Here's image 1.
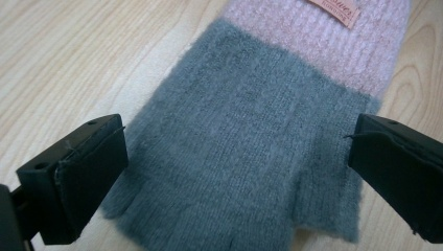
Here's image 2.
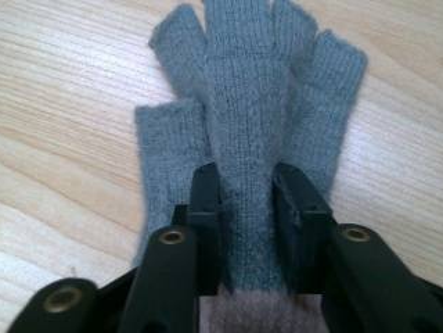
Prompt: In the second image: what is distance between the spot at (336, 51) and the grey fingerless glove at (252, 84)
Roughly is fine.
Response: About 4 centimeters apart.

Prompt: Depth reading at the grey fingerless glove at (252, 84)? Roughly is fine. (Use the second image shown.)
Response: Roughly 9 centimeters from the viewpoint.

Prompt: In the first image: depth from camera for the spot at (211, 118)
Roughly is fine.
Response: About 10 centimeters.

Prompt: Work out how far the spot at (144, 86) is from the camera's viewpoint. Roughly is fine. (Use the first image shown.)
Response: 13 centimeters, roughly.

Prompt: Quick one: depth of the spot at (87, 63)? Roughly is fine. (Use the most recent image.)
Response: Around 13 centimeters.

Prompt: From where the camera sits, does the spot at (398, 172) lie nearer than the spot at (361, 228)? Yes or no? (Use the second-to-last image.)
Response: Yes.

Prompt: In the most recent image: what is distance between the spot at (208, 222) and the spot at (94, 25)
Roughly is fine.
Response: It comes to 11 centimeters.

